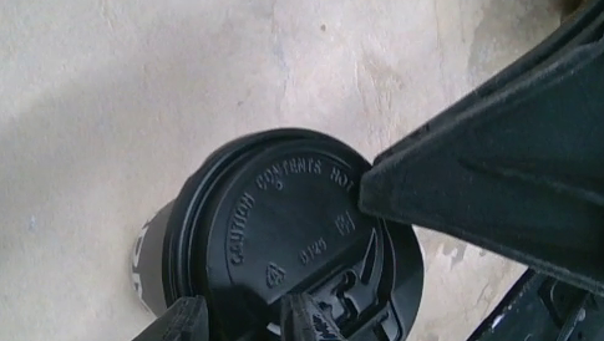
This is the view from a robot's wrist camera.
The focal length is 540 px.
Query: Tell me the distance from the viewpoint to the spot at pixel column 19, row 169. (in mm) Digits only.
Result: 228
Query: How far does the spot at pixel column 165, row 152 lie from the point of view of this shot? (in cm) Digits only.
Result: 26.2
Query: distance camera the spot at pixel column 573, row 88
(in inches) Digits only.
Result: 5.3
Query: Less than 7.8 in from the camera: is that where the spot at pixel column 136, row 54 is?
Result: no
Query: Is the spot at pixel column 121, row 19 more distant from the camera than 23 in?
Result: no
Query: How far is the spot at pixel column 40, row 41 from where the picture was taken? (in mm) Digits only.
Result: 234
